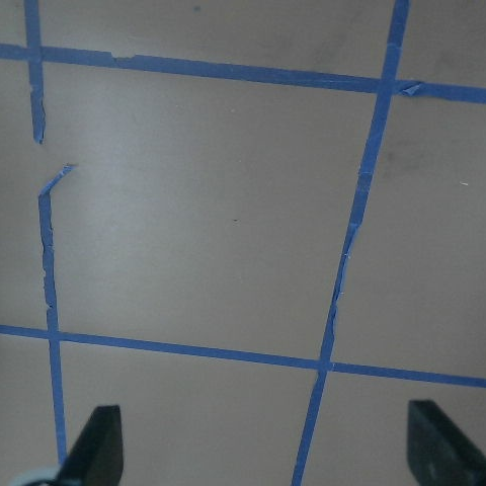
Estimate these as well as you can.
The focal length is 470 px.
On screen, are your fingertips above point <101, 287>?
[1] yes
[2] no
2
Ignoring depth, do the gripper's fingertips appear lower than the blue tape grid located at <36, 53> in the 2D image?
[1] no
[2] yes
2
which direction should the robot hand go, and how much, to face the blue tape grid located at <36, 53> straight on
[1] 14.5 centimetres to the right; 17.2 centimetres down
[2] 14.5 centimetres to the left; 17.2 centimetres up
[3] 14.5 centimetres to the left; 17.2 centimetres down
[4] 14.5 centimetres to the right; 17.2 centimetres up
2
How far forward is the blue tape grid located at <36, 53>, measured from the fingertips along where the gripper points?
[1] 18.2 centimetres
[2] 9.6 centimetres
1
